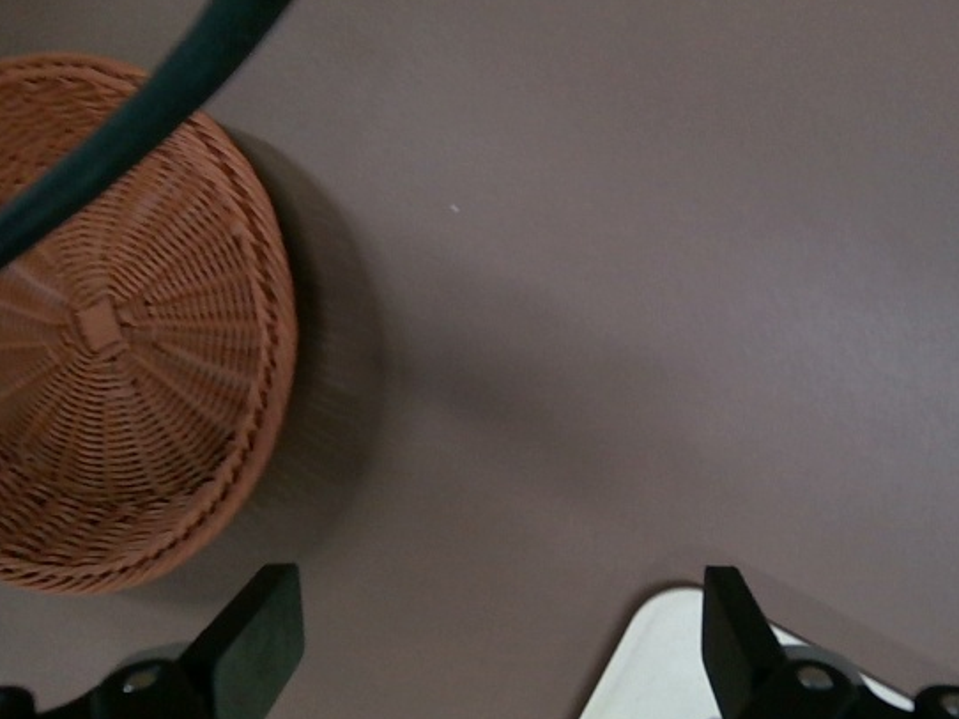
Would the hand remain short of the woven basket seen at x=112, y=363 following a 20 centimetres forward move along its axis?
yes

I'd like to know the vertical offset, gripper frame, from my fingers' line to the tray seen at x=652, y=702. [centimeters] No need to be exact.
down 17 centimetres

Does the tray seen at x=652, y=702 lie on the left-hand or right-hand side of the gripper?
right

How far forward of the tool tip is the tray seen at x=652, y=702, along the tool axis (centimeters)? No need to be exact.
roughly 18 centimetres

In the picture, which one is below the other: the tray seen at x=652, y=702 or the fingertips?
the tray seen at x=652, y=702

